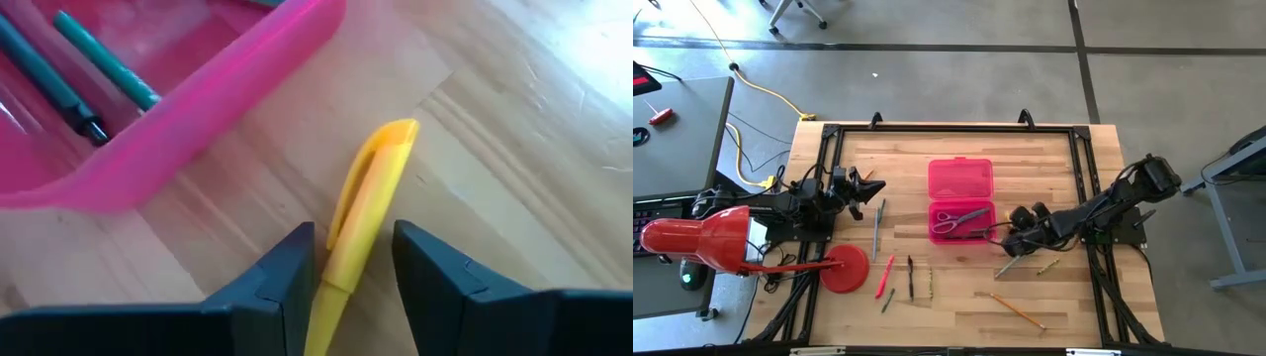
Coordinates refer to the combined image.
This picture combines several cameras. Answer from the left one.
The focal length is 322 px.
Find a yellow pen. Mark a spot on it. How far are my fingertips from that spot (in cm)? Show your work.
Where the fingertips would meet: at (353, 235), depth: about 10.9 cm
Yellow pen: at (361, 212), depth: about 10.4 cm
Forward = object depth - fingertip depth = 10.4 - 10.9 = -0.5 cm
Right of the fingertips: about 0.2 cm
Down from the fingertips: about -0.8 cm
Straight-line distance = sqrt(forward^2 + right^2 + down^2) = sqrt((-0.5)^2 + 0.2^2 + (-0.8)^2) = 1.0 cm
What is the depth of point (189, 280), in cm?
11.1
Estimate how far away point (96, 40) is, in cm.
12.4
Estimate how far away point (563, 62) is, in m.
0.132
